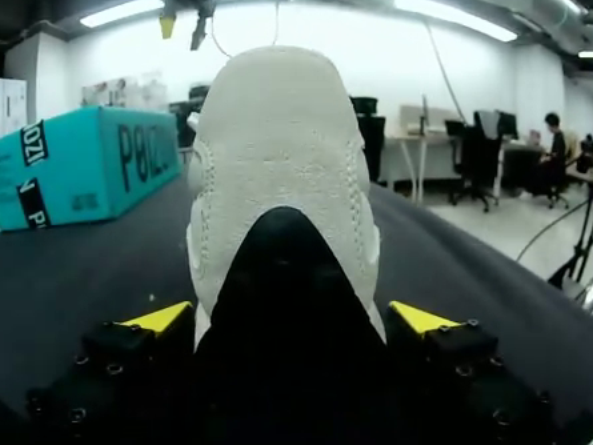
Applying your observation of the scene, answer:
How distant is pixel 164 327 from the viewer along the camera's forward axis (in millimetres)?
80

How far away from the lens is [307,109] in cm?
7.7

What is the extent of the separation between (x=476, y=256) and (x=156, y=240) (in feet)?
0.960

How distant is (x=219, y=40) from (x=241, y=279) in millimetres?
3446

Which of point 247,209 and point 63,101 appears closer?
point 247,209

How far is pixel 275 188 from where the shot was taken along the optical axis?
0.079 meters

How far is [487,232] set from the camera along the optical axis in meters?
2.143

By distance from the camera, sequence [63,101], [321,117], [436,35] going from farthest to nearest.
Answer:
1. [436,35]
2. [63,101]
3. [321,117]

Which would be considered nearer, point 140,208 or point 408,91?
point 140,208

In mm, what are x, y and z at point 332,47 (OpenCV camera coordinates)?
(440, -2081, 2873)

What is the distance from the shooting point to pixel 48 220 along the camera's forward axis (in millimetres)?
301

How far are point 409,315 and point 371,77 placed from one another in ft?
11.656

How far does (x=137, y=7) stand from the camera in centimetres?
205.7

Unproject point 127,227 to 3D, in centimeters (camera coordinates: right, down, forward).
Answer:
(-20.5, 0.7, 29.8)

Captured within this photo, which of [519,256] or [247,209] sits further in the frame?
[519,256]

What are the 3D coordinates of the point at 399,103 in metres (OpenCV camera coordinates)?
(1.306, -1.494, 3.165)

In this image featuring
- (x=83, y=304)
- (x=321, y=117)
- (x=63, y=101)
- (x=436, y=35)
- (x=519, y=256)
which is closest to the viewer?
(x=321, y=117)

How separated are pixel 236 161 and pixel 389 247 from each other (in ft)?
0.579

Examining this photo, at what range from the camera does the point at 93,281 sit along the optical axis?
175mm

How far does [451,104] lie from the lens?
3.236m

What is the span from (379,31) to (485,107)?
1991mm

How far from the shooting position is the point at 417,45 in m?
2.943

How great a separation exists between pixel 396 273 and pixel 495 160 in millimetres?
3054
